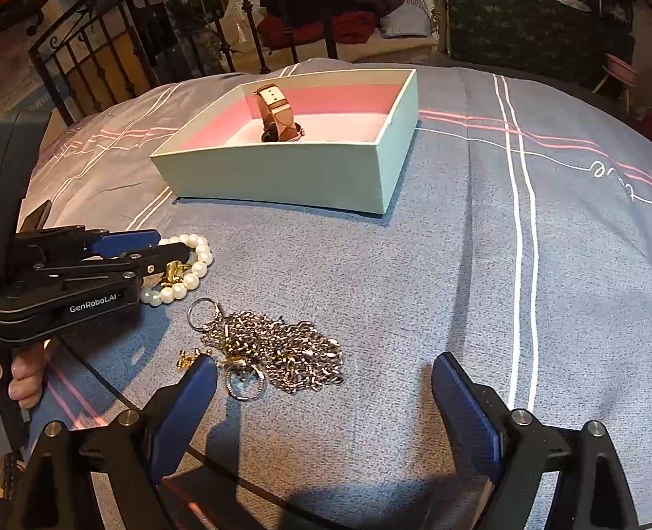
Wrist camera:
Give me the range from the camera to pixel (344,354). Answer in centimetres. 13.2 centimetres
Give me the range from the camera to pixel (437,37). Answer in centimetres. 107.0 centimetres
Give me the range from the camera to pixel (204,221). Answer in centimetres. 21.2 centimetres
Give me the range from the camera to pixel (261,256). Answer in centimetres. 17.7 centimetres
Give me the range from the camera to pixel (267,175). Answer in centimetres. 18.9 centimetres
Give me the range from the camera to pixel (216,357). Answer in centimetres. 14.0 centimetres
